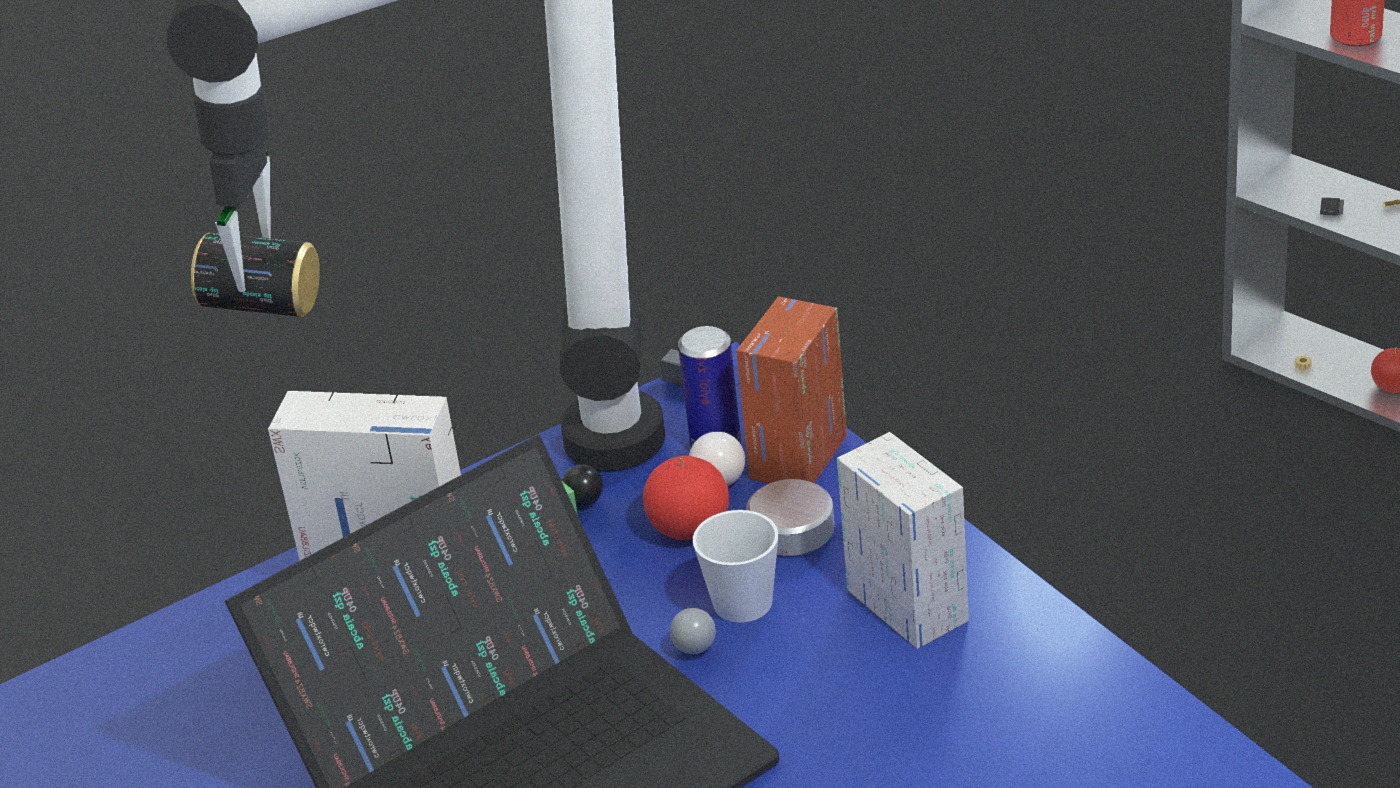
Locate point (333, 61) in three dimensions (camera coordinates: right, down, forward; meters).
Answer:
(-0.749, -0.680, 5.326)

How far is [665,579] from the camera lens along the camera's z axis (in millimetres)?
2522

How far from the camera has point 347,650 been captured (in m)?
2.314

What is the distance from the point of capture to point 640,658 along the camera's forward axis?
2.415 meters

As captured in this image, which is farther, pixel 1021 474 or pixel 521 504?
pixel 1021 474

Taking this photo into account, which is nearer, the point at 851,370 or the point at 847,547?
the point at 847,547

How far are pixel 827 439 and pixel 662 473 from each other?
192 millimetres

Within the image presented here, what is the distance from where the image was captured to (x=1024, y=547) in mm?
3884

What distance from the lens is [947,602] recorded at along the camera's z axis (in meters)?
2.401

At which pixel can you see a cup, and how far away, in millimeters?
(738, 563), 2404 millimeters

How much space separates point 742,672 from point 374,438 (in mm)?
406

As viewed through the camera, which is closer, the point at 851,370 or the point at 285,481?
the point at 285,481

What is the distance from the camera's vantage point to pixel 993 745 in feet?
7.535

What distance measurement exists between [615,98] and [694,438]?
39.0 cm

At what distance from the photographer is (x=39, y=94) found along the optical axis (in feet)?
17.490

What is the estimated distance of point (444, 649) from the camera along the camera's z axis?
92.81 inches

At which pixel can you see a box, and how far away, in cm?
[792,391], 253.9 cm

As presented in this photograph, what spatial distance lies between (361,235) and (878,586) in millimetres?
2522

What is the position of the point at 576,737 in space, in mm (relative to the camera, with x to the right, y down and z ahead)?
(-111, 308, 2336)
